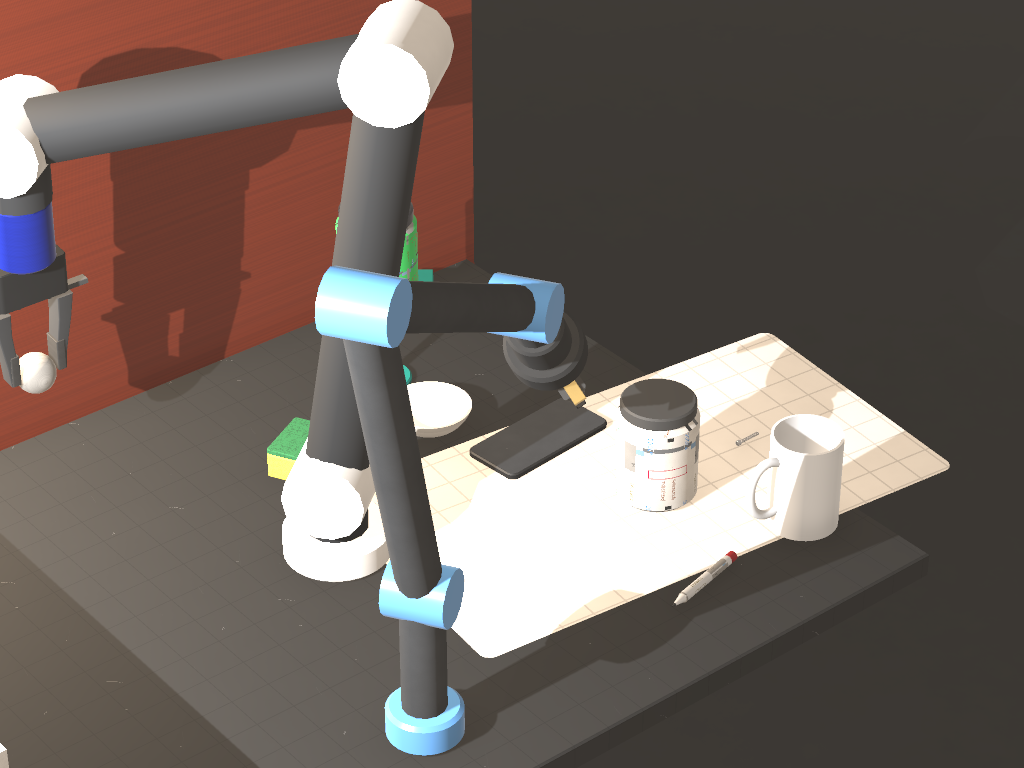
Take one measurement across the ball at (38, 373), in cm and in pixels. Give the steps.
Physical size: about 4.1 cm
Edges: (37, 352), (39, 392)
Size in the image = sqrt((39 - 37)^2 + (392 - 352)^2) = 40 px
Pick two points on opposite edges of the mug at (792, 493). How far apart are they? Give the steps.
Physical size: about 13.0 cm
Edges: (789, 538), (799, 414)
Size in the image = sqrt((799 - 789)^2 + (538 - 414)^2) = 124 px
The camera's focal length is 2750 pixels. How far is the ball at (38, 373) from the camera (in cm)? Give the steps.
Distance from the camera = focal length * physical size / size in the image = 2750 * 4.1 / 40 = 281.9 cm
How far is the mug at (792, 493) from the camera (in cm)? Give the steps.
Distance from the camera = focal length * physical size / size in the image = 2750 * 13.0 / 124 = 288.3 cm
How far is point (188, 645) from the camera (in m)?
2.72
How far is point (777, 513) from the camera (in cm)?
286.1
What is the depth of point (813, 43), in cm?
544.8
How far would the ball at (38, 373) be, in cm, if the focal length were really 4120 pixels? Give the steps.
Distance from the camera = focal length * physical size / size in the image = 4120 * 4.1 / 40 = 422.3 cm
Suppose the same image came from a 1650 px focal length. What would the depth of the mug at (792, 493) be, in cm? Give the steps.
Distance from the camera = focal length * physical size / size in the image = 1650 * 13.0 / 124 = 173.0 cm
